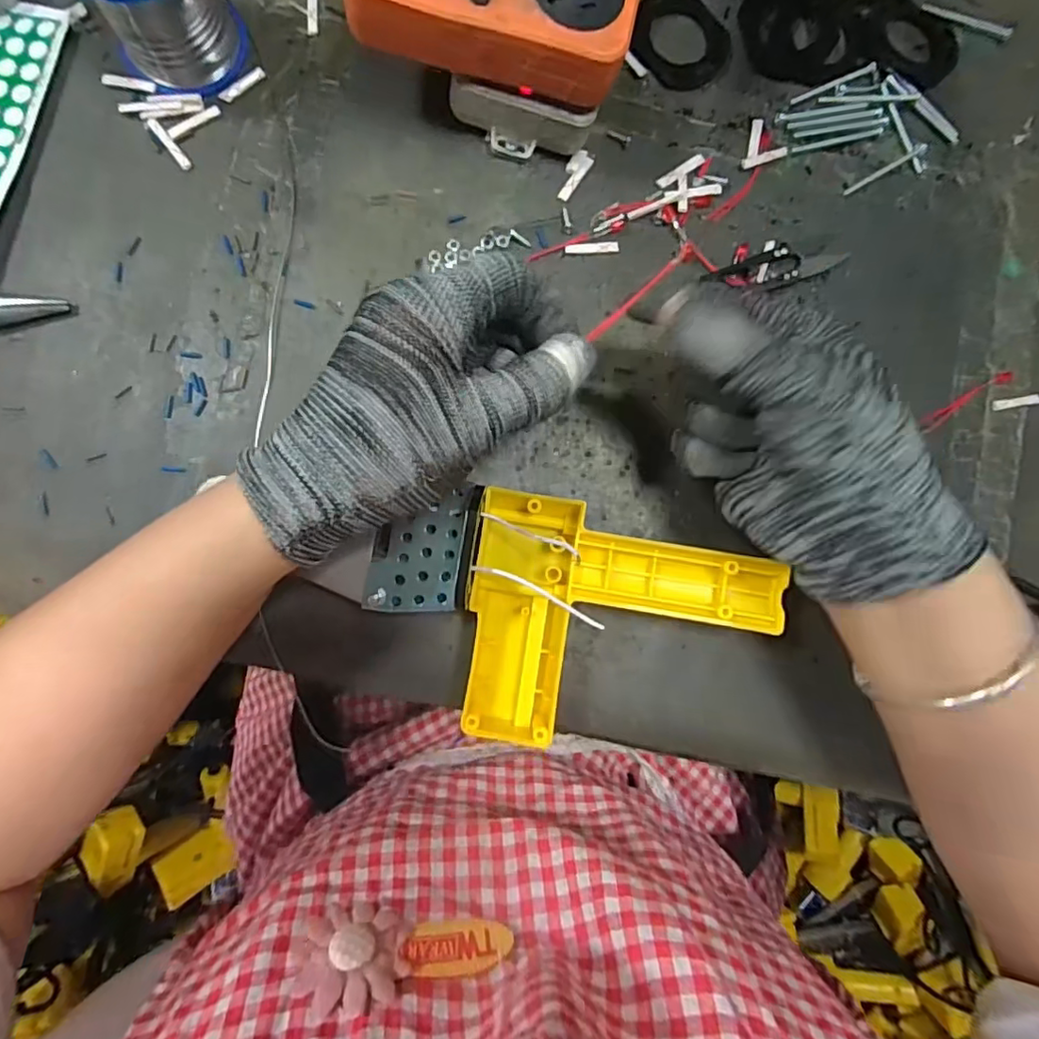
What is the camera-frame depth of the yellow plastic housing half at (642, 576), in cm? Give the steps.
Edges: (467, 607), (784, 607)
Real span parallel to the image plane ≈ 15.6 cm
Apparent span = 784 - 467 = 317 px
Focal length ≈ 580 px
Distance = focal length * real span / apparent span = 580 * 15.6 / 317 = 28.5 cm
